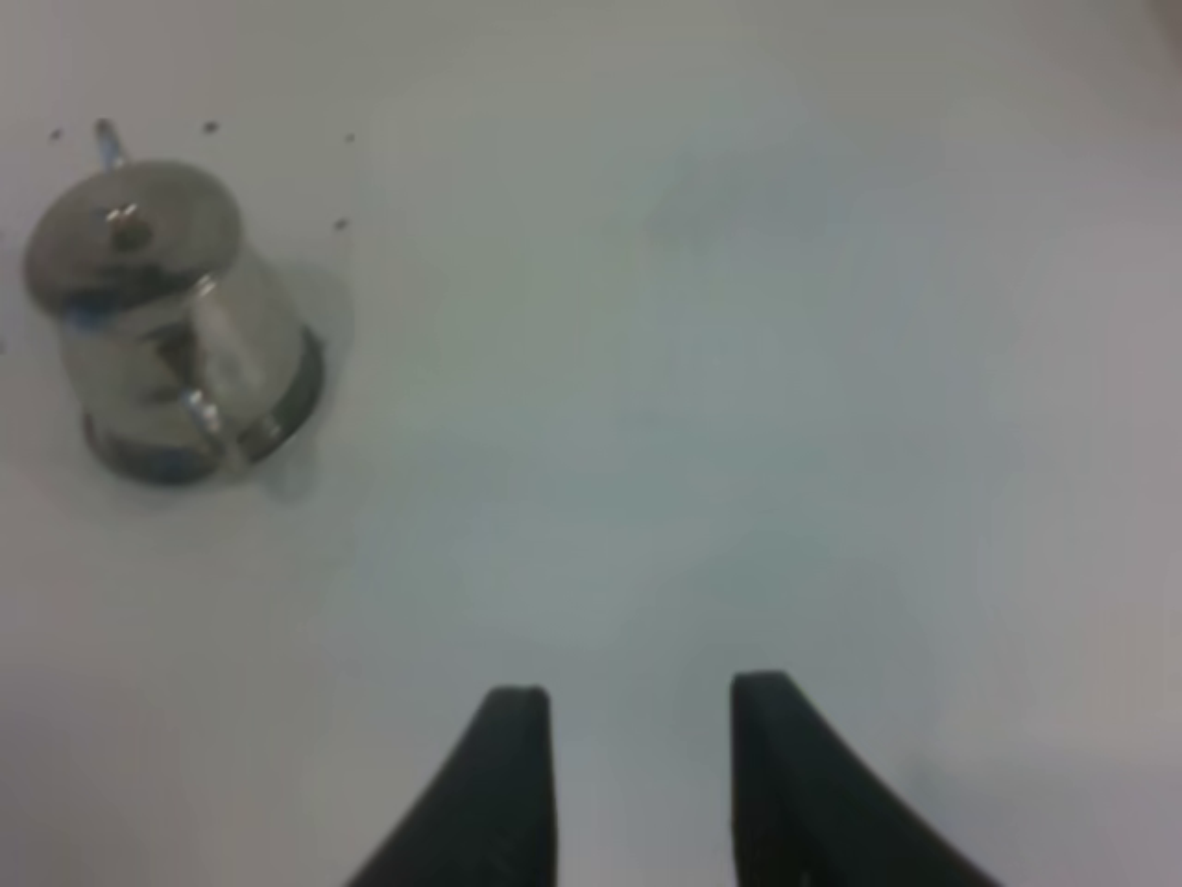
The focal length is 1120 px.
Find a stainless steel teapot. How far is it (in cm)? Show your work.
Position in the image: (194, 368)
Edges: (81, 183), (245, 466)
Size in pixels = √((245 − 81)² + (466 − 183)²) = 327 px
True size ≈ 11.7 cm
Depth = focal length × true size / size in pixels = 1120 × 11.7 / 327 = 40.1 cm
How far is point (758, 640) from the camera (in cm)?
40.1
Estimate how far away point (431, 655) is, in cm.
40.1
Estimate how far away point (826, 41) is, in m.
0.595
